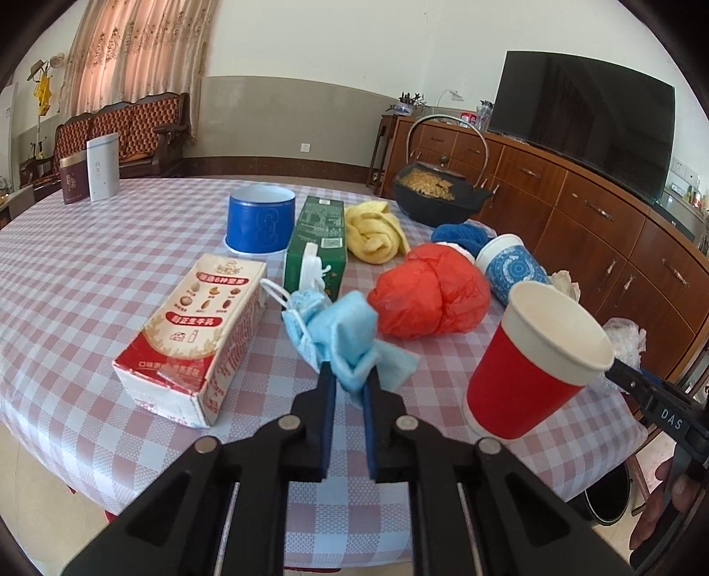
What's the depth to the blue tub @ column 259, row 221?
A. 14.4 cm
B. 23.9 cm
B. 23.9 cm

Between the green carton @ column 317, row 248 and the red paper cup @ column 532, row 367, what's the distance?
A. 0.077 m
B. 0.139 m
B. 0.139 m

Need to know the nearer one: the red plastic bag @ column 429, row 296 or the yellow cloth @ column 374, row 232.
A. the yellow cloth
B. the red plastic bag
B. the red plastic bag

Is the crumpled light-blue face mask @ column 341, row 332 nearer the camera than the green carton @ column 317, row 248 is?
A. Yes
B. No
A. Yes

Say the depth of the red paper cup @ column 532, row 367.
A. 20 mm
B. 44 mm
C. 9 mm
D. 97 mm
D. 97 mm

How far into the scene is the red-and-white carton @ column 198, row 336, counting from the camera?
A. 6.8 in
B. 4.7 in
B. 4.7 in

